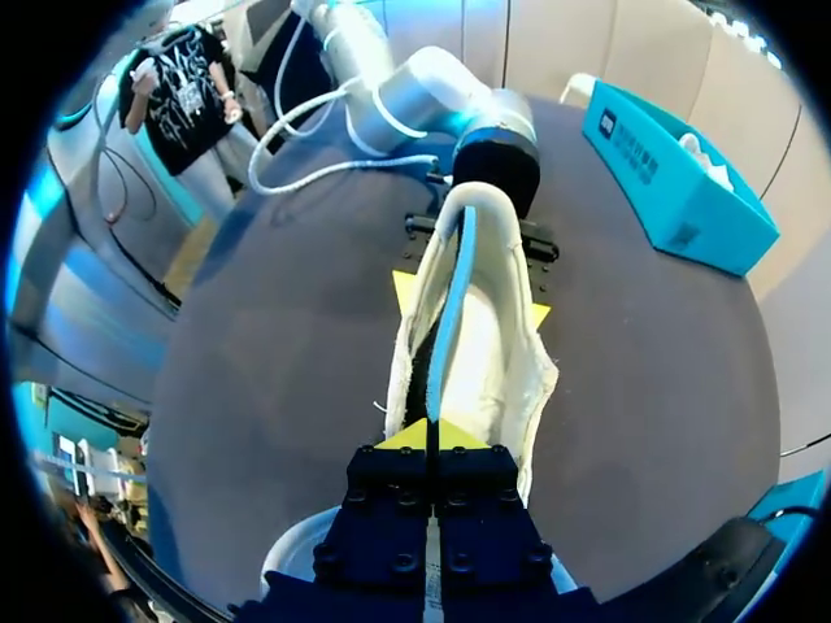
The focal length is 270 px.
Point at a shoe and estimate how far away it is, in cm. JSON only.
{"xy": [474, 369], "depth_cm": 15.6}
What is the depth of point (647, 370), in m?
0.206
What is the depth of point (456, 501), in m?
0.066
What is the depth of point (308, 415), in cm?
20.0
